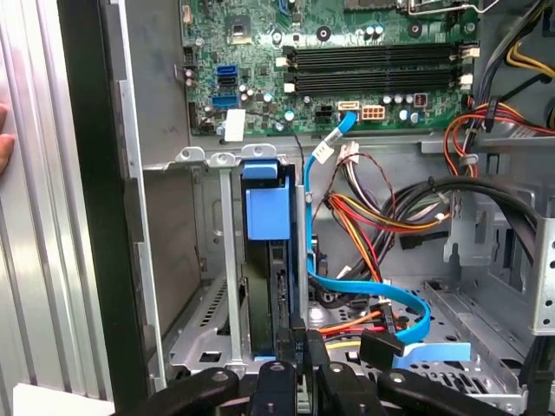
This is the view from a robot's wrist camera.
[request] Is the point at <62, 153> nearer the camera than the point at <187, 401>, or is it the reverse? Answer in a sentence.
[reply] The point at <187, 401> is in front.
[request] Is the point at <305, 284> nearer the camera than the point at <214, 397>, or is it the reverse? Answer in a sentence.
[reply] The point at <214, 397> is in front.
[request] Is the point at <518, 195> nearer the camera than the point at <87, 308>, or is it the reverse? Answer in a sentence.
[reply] The point at <518, 195> is in front.
